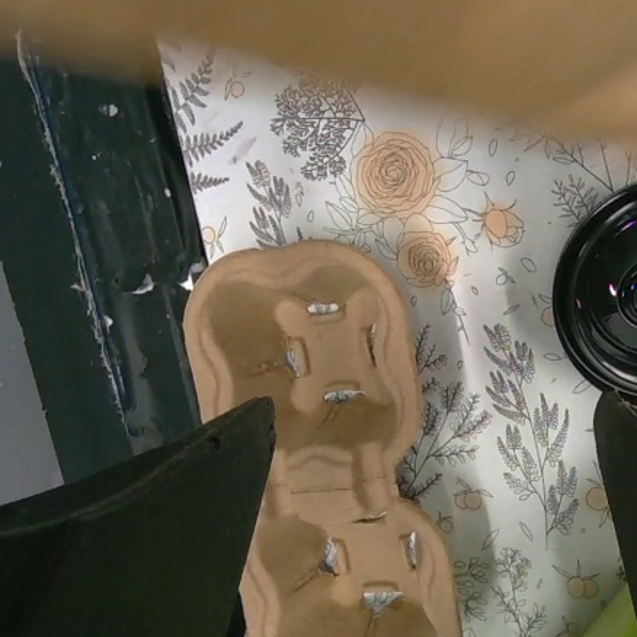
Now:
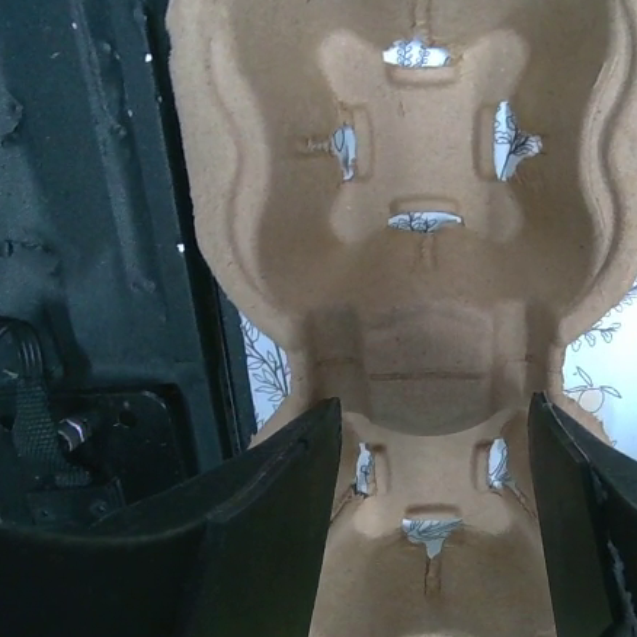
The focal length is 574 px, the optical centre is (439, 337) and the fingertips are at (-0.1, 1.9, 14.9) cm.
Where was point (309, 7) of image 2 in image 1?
[259, 299]
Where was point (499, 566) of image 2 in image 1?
[415, 623]
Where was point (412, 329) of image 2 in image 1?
[308, 463]
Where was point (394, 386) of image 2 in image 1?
[304, 496]
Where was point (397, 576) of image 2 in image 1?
[351, 630]
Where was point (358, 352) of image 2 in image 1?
[284, 478]
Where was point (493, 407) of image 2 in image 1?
[361, 507]
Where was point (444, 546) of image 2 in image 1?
[385, 610]
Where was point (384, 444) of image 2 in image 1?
[342, 538]
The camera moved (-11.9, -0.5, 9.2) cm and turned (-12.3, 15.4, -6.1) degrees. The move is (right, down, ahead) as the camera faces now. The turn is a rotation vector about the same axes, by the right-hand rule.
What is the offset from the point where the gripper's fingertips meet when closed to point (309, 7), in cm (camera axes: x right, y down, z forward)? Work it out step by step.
Same point in image 1: (259, 299)
Lens distortion: small
Without the rotation = (259, 299) rotated by (12.3, -15.4, 6.1) degrees = (69, 124)
Parallax in x = 69 - 309 = -240 px
Pixels from centre = 69 - 439 = -370 px
Depth = (focal length * move right - pixels from centre * move ahead) / parallax = (574 * (-11.9) - (-370) * 9.2) / (-240) = (-6830.6 - (-3404)) / (-240) = -3426.6 / (-240) = 14.3 cm
Right of the camera = (x - centre x) * depth / focal length = (309 - 439) * 14.3 / 574 = -3.2 cm
Down from the camera = (y - centre y) * depth / focal length = (7 - 337) * 14.3 / 574 = -8.2 cm
Offset = (right, down, depth) - fingertips = (-3.2, -8.2, 14.3) - (-0.1, 1.9, 14.9) = (-3.1, -10.1, -0.6) cm
Between the fingers? no
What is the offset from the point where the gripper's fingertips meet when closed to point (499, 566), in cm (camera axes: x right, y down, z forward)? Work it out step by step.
Same point in image 1: (415, 623)
Lens distortion: small
Without the rotation = (415, 623) rotated by (12.3, -15.4, 6.1) degrees = (239, 480)
Parallax in x = 239 - 499 = -260 px
Pixels from centre = 239 - 439 = -200 px
Depth = (focal length * move right - pixels from centre * move ahead) / parallax = (574 * (-11.9) - (-200) * 9.2) / (-260) = (-6830.6 - (-1840)) / (-260) = -4990.6 / (-260) = 19.2 cm
Right of the camera = (x - centre x) * depth / focal length = (499 - 439) * 19.2 / 574 = 2.0 cm
Down from the camera = (y - centre y) * depth / focal length = (566 - 337) * 19.2 / 574 = 7.7 cm
Offset = (right, down, depth) - fingertips = (2.0, 7.7, 19.2) - (-0.1, 1.9, 14.9) = (2.1, 5.8, 4.3) cm
Between the fingers? no
